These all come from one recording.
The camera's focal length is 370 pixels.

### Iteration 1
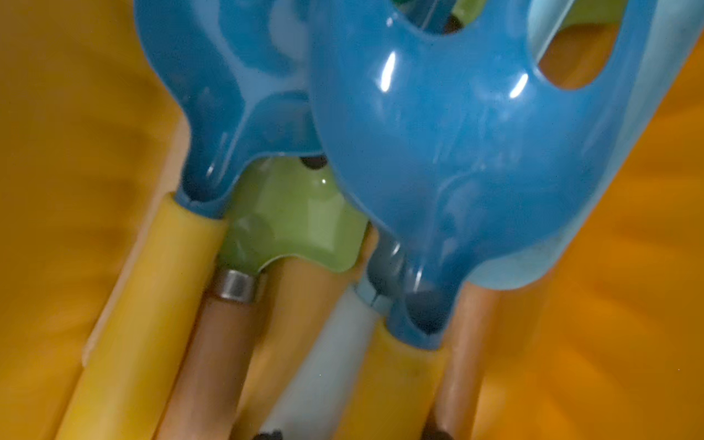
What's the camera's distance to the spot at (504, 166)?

approx. 7 cm

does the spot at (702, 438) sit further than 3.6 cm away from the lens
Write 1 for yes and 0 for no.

1


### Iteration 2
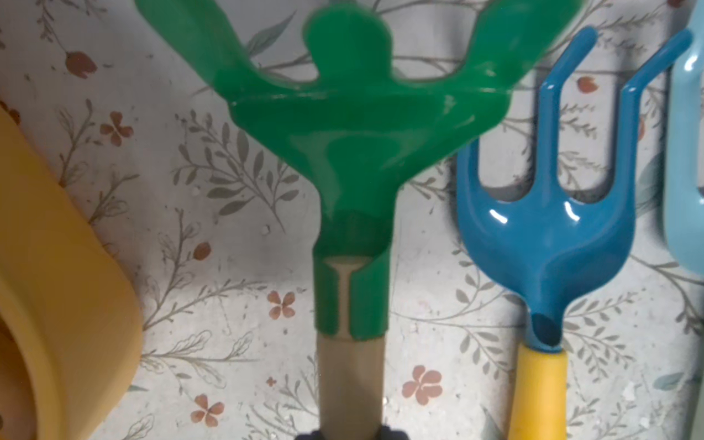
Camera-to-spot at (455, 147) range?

approx. 9 cm


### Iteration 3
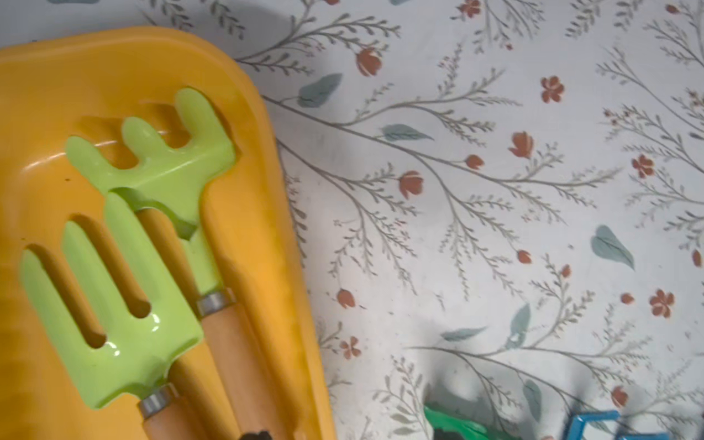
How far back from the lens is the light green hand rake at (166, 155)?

approx. 19 cm

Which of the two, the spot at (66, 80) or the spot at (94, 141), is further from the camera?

the spot at (94, 141)

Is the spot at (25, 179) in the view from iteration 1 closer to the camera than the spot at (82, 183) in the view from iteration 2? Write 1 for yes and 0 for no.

1

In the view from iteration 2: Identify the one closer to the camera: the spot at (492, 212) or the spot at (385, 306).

the spot at (385, 306)

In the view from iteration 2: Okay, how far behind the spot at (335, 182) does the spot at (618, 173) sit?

approx. 6 cm

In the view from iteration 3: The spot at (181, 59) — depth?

approx. 16 cm

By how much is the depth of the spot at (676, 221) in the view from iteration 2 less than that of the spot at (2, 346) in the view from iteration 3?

3 cm

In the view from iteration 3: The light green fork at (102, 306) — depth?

approx. 19 cm

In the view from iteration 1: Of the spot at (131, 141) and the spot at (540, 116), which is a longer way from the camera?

the spot at (131, 141)

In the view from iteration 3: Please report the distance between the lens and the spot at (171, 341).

approx. 19 cm

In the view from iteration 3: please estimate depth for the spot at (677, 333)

approx. 23 cm

